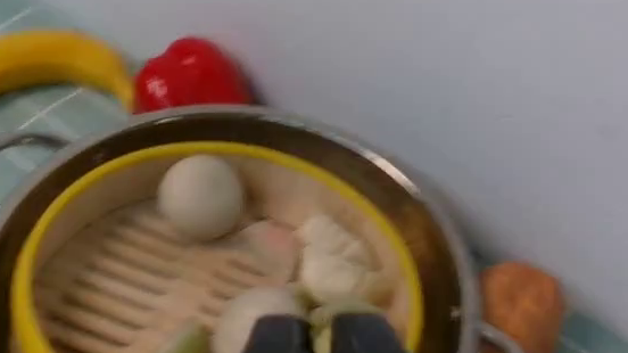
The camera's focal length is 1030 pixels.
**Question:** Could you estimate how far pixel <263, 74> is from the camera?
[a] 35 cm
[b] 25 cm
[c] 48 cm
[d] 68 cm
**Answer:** [d] 68 cm

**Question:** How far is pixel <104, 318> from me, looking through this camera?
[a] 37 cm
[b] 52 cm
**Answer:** [b] 52 cm

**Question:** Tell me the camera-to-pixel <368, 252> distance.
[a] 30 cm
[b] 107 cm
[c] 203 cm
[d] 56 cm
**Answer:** [d] 56 cm

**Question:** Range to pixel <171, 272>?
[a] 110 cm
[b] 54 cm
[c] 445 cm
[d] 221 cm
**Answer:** [b] 54 cm

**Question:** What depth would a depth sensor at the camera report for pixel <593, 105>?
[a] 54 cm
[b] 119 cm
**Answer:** [a] 54 cm

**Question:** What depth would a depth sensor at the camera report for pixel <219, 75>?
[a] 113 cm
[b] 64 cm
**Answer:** [b] 64 cm

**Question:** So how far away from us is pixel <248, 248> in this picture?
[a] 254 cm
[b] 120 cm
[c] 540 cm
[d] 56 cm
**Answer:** [d] 56 cm

